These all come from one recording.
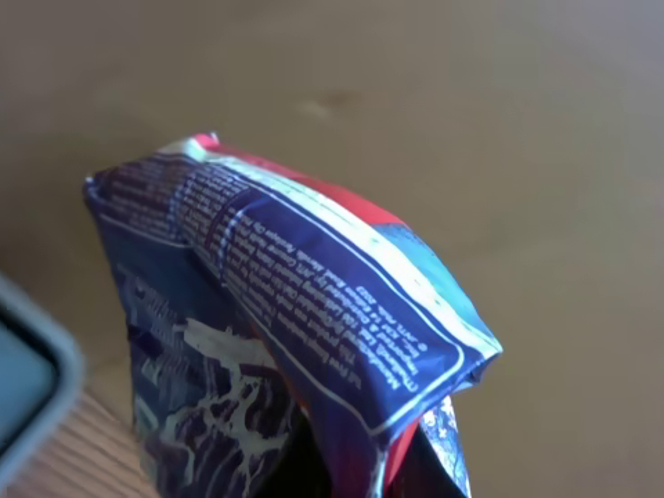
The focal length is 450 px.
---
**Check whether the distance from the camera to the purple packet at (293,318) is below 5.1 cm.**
No.

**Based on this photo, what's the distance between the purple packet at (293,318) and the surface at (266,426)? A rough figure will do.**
3 cm.

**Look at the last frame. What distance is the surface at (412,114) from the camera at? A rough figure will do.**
19 cm.

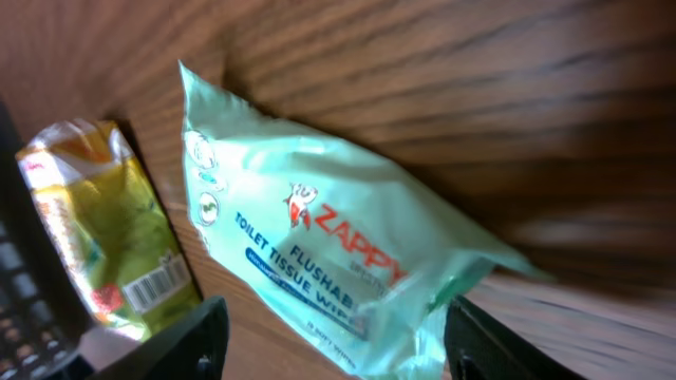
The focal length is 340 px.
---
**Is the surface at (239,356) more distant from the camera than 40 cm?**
No.

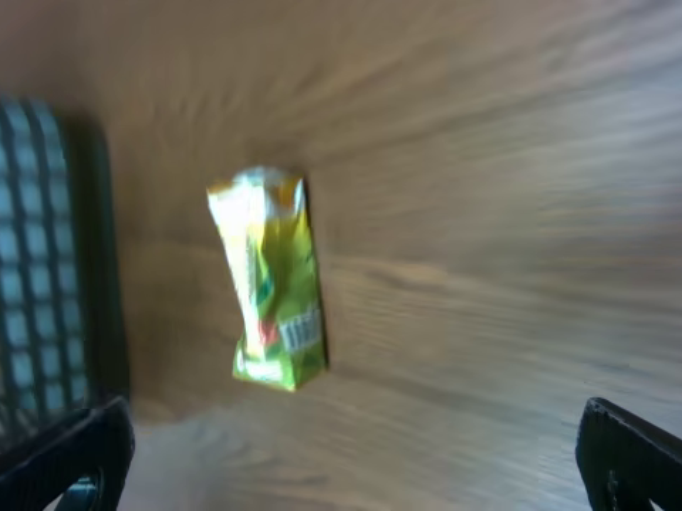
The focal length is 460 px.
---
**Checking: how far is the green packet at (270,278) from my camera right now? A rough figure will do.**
28 cm.

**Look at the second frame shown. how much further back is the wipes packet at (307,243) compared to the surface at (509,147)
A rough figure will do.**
2 cm.

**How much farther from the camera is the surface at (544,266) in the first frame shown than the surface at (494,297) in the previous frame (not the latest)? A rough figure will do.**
13 cm.

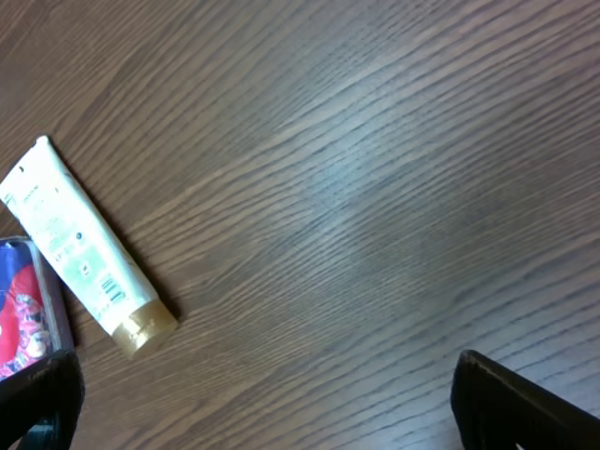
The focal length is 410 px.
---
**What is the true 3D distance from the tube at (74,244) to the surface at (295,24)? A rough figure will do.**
25 cm.

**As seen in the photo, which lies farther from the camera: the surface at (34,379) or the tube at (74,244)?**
The tube at (74,244).

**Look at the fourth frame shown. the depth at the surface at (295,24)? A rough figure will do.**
29 cm.

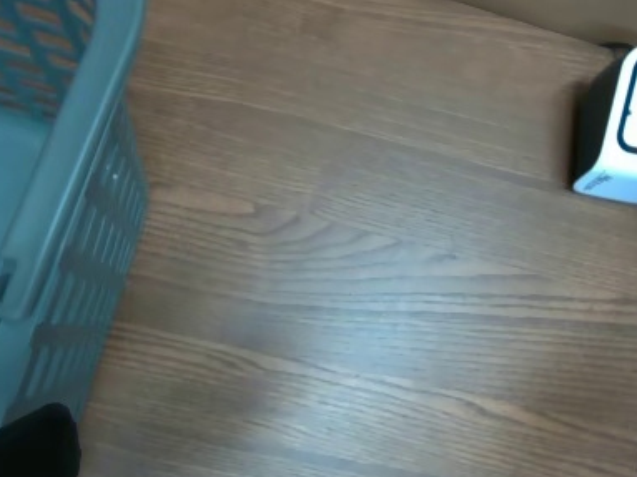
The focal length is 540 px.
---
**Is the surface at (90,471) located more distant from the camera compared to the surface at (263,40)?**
No.

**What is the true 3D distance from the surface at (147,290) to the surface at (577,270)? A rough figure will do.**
39 cm.

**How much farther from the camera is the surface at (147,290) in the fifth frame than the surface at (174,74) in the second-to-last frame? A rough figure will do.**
14 cm.

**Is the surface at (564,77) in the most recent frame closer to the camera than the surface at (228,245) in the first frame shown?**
No.

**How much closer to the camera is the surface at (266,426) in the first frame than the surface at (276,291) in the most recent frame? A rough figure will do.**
37 cm.

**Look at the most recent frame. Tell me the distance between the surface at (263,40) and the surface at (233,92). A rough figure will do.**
6 cm.

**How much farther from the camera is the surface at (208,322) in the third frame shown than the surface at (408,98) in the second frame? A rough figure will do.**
30 cm.

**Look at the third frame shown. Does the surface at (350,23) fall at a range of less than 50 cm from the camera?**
Yes.

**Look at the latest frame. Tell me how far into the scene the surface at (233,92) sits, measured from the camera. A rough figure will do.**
49 cm.

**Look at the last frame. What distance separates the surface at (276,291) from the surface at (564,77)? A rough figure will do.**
36 cm.

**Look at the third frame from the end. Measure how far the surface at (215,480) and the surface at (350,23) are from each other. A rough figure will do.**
39 cm.

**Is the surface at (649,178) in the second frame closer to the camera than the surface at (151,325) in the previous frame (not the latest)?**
Yes.

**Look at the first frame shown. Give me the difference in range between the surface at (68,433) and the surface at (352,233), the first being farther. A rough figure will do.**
14 cm.

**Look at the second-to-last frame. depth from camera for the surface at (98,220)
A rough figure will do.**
33 cm.

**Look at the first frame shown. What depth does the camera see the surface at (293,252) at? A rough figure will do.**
8 cm.

